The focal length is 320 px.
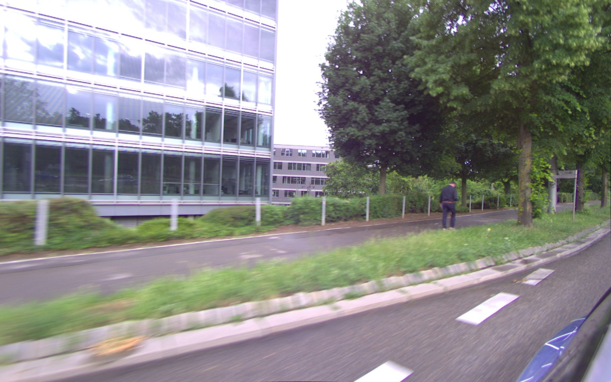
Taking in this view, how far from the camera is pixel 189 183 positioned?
2361 centimetres

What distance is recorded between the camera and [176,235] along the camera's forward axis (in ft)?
25.4

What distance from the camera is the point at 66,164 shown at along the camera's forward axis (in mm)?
19879

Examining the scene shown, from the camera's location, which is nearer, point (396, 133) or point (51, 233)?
point (51, 233)

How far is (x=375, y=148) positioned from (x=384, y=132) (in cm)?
280

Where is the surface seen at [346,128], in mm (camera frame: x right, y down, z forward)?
(2035, -2567, 14327)

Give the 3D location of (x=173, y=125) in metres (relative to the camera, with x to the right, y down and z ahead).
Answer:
(-11.41, -5.32, 28.21)

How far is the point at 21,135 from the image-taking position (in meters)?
18.7

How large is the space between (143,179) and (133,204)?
1823 millimetres

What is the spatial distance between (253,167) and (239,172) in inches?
199

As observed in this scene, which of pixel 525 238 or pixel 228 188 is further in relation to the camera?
pixel 228 188

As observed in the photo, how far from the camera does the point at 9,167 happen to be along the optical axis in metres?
18.6

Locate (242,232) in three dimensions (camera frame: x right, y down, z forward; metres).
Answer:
(-1.66, 1.22, 8.87)

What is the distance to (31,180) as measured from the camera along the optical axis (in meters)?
19.0

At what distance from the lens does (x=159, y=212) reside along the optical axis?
22.7 meters

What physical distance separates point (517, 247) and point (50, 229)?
9.83 metres

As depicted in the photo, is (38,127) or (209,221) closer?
(209,221)

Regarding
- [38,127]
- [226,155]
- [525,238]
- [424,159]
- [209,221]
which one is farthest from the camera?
[226,155]

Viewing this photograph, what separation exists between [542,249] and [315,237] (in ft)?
18.0

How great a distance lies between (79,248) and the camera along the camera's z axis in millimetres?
6501

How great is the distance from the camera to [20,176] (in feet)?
69.6

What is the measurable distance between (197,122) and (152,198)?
949 cm

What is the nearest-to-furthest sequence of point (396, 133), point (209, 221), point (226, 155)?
point (209, 221)
point (396, 133)
point (226, 155)
